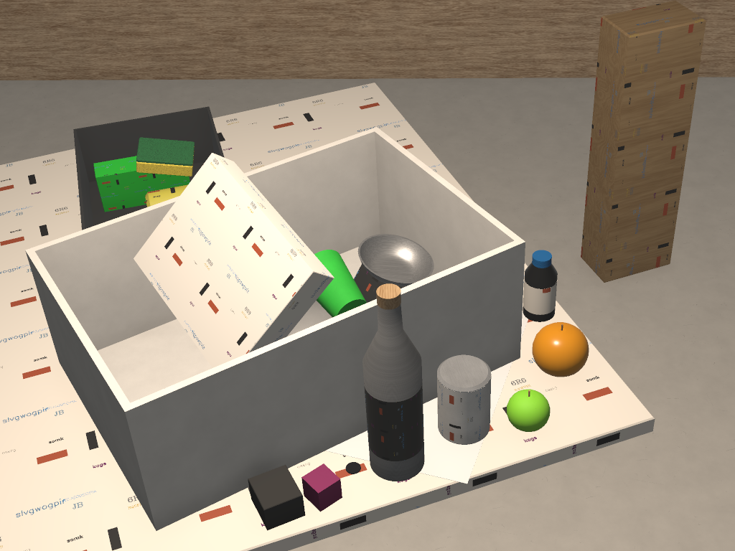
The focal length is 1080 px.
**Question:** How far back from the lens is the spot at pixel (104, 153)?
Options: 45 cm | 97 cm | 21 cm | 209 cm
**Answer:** 209 cm

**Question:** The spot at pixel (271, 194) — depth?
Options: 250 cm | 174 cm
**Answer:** 174 cm

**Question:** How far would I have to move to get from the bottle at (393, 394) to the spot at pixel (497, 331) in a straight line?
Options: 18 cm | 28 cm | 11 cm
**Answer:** 28 cm

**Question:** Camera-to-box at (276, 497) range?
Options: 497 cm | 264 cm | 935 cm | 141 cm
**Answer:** 141 cm

